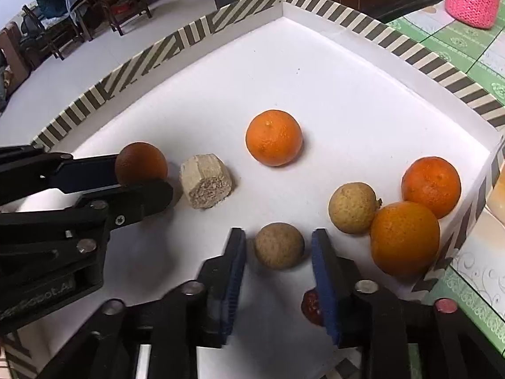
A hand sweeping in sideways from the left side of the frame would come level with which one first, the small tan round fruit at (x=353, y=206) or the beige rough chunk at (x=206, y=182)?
the beige rough chunk

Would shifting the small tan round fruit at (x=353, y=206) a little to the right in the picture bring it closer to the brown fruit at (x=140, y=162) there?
no

